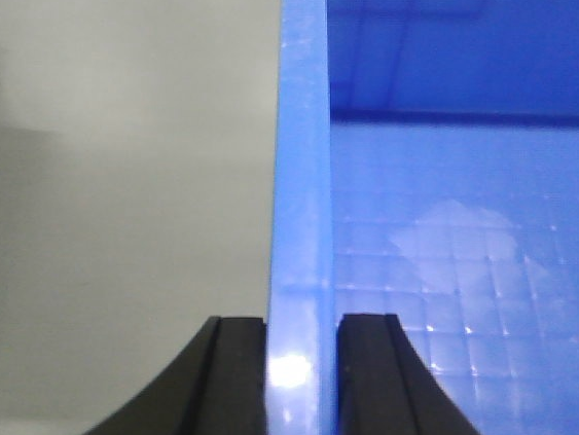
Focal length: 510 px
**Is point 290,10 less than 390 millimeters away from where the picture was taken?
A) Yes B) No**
A)

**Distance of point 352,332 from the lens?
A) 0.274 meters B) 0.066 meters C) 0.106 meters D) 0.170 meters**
C)

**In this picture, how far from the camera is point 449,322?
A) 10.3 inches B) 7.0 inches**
A)

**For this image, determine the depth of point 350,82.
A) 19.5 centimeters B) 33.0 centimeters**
B)

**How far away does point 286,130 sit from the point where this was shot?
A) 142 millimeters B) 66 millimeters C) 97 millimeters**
A)

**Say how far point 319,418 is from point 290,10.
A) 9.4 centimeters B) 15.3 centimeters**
B)

